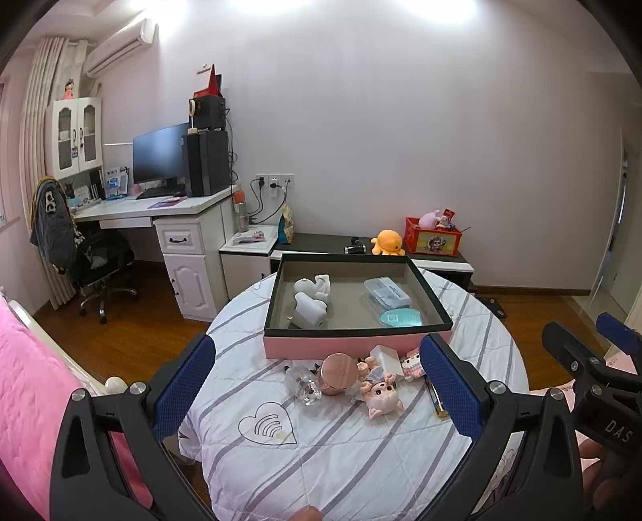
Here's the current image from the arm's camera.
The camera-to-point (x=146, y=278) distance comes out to 1.80 meters.
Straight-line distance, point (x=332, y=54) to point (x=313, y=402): 1.66 meters.
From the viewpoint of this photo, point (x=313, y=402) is 0.27 meters away.
